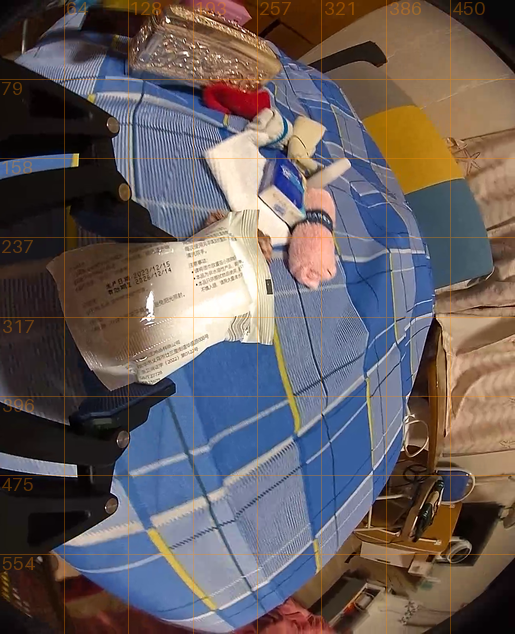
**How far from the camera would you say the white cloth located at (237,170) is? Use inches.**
8.2 inches

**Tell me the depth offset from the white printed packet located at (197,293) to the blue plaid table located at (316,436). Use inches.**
4.3 inches

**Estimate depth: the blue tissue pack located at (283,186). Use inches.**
8.5 inches

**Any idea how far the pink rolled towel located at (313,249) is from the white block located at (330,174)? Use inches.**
4.7 inches

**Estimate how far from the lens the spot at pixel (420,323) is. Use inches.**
20.6 inches

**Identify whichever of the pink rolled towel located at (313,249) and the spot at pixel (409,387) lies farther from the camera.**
The spot at pixel (409,387)

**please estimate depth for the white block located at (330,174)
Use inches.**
9.7 inches

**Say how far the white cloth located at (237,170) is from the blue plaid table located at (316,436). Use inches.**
10.9 inches

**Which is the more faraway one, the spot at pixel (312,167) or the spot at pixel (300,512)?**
The spot at pixel (312,167)

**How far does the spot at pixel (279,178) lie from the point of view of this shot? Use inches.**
8.5 inches

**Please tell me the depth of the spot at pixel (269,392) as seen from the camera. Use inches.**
7.6 inches

